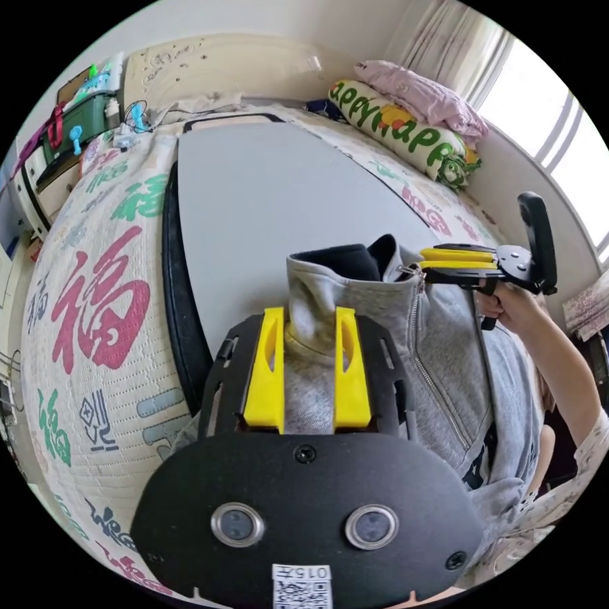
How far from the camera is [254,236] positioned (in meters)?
0.247

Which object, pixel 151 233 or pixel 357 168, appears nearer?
pixel 151 233

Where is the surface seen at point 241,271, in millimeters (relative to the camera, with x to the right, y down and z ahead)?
(-74, -39, 216)

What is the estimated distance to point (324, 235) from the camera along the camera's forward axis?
0.272m

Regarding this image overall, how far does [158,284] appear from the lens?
207 millimetres

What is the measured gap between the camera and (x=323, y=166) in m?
0.412

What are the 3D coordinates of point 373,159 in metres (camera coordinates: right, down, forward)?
(0.268, -0.574, 0.596)

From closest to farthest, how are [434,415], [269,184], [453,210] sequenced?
1. [434,415]
2. [269,184]
3. [453,210]

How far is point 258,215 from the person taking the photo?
0.268 m

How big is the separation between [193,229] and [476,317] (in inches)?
19.41

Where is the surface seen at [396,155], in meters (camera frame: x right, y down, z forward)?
(0.509, -0.830, 0.796)

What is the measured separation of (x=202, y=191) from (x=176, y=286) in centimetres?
19.9

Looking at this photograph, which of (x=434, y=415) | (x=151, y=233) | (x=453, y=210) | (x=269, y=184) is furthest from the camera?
(x=453, y=210)

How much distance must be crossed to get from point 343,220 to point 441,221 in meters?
0.404

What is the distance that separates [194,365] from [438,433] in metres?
0.285

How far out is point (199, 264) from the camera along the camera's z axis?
211 mm

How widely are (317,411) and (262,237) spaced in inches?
8.68

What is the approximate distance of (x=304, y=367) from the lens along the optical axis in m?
0.174

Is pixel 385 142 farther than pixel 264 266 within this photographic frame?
Yes

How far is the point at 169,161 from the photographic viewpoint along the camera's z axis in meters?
0.353

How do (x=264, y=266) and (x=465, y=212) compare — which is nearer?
(x=264, y=266)

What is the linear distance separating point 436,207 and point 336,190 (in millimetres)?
445

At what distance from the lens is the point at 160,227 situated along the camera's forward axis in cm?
24.9
